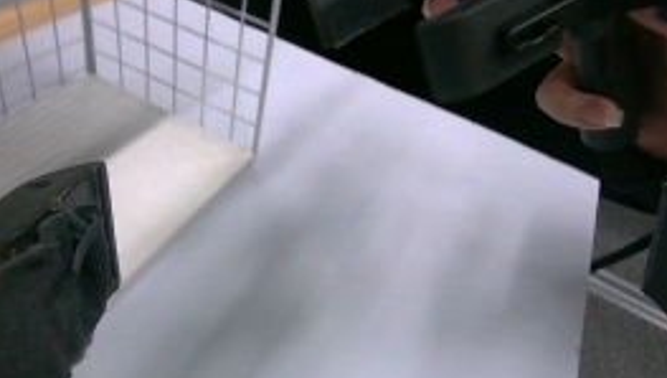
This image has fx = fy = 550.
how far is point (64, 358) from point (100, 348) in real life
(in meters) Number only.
0.237
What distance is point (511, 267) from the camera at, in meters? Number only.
0.394
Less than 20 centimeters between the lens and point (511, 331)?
No
